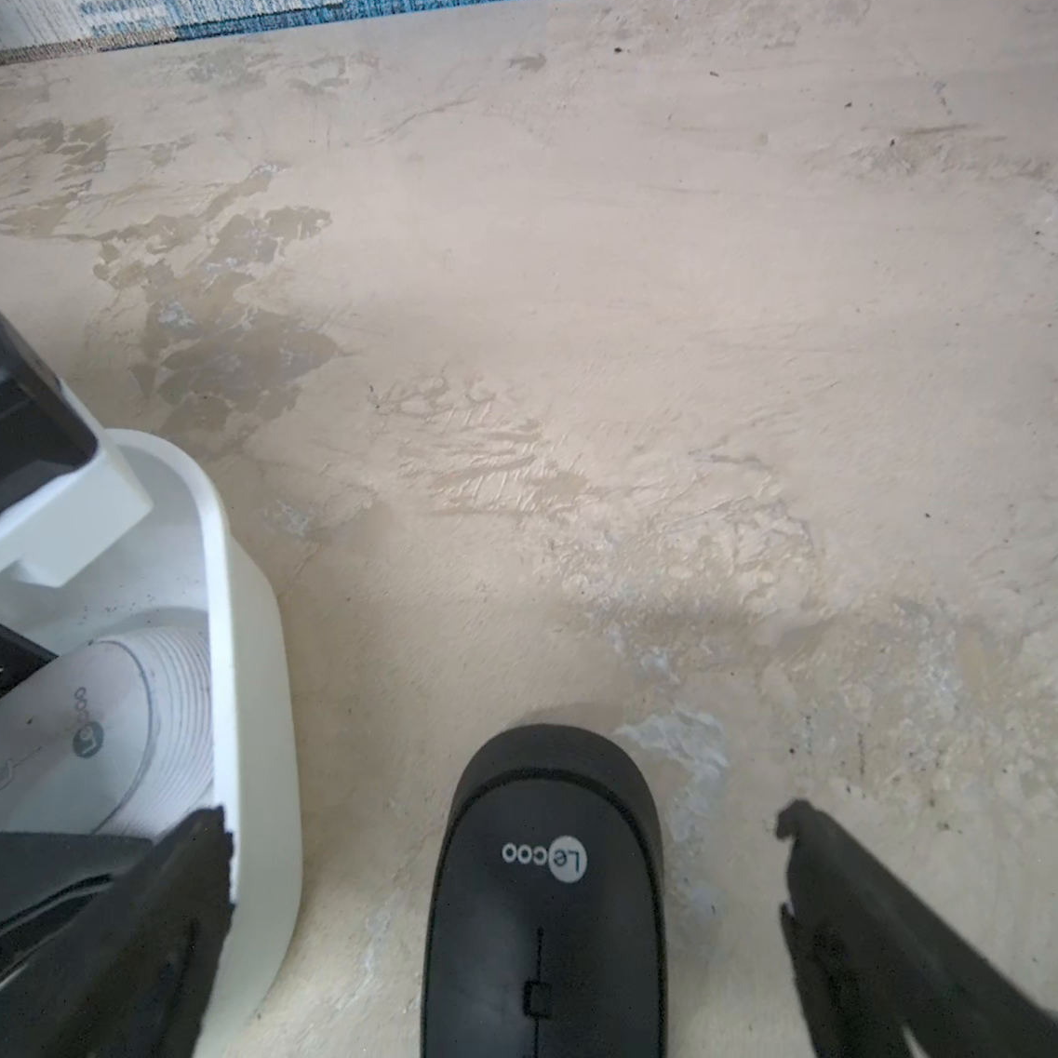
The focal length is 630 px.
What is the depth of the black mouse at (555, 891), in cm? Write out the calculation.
Real size ≈ 5.6 cm
Endpoints: (433, 891), (660, 891)
Size in the image = 660 - 433 = 227 px
Distance from the camera = focal length · real size / size in the image = 630 · 5.6 / 227 = 15.5 cm
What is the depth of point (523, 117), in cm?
34.5
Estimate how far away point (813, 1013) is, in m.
0.087
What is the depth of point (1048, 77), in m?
0.304
